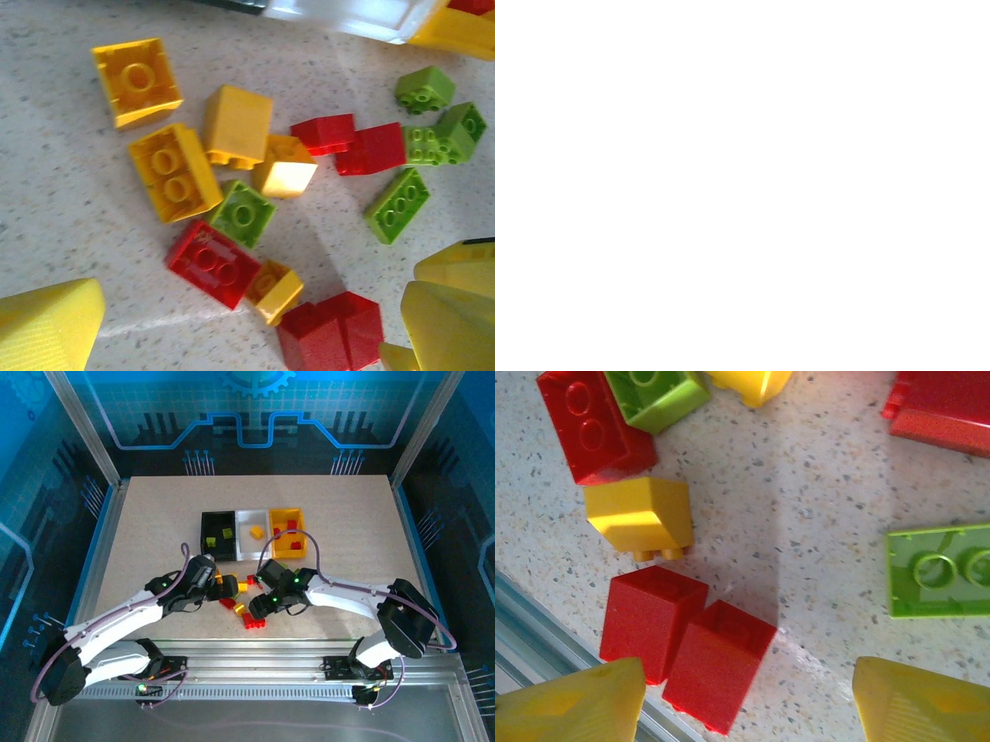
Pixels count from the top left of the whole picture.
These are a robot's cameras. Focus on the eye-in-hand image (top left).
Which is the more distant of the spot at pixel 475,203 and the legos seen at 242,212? The spot at pixel 475,203
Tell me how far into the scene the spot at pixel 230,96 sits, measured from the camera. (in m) About 0.166 m
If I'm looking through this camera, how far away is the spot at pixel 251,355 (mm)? About 204 mm
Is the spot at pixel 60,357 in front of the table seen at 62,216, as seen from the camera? Yes
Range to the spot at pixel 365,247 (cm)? About 24.6 cm
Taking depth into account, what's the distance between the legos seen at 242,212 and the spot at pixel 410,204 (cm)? About 16.0 cm
